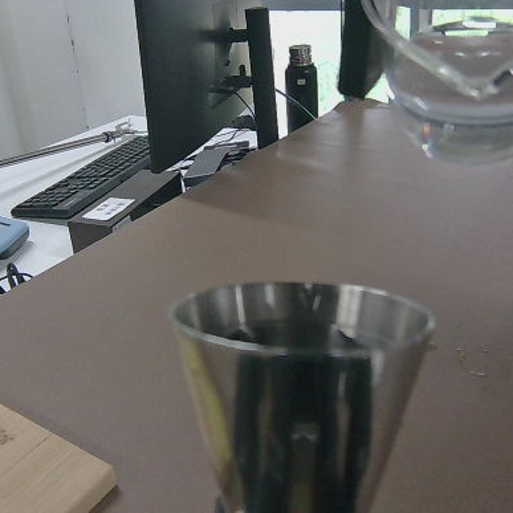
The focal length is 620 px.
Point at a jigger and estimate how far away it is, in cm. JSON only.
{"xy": [300, 370], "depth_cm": 8.9}
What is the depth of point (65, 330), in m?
0.61
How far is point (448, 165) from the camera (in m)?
0.94
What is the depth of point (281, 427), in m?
0.09
